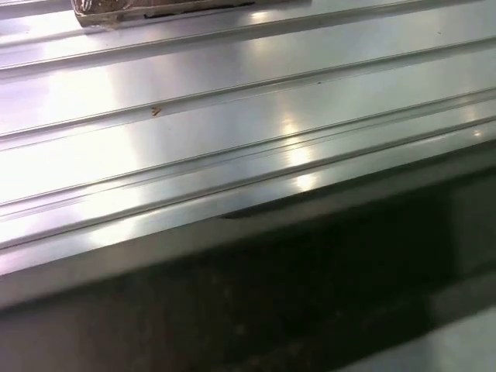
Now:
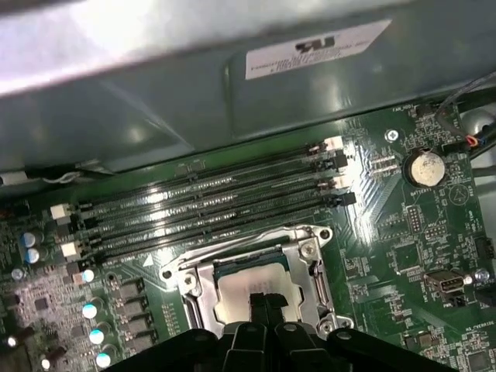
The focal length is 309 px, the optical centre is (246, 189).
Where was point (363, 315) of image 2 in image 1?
out of view
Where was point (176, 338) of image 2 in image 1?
on the gripper
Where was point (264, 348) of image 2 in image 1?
on the gripper
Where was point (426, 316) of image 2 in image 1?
out of view
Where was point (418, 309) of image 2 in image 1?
out of view
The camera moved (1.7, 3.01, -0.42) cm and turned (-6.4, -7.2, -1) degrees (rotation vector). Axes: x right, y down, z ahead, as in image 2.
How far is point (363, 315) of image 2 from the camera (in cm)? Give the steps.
Match in image 1: out of view, so can't triangulate
Depth ≈ 18.2 cm
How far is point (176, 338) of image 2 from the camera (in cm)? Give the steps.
Match in image 1: it moves with the camera, so can't triangulate
Depth ≈ 10.3 cm
